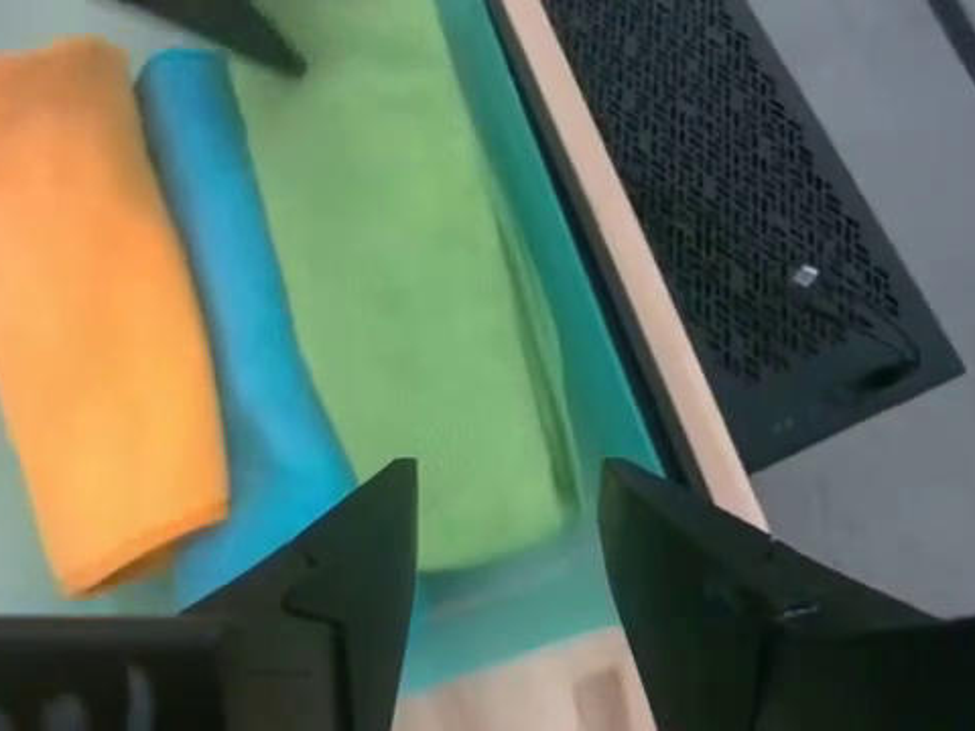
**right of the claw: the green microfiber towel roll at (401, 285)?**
No

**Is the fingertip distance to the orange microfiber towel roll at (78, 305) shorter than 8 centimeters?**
No

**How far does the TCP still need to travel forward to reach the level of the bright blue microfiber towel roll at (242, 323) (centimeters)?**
12.2 centimeters

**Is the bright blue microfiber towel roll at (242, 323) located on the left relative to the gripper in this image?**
Yes

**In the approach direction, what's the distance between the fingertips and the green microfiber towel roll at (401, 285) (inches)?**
4.7 inches

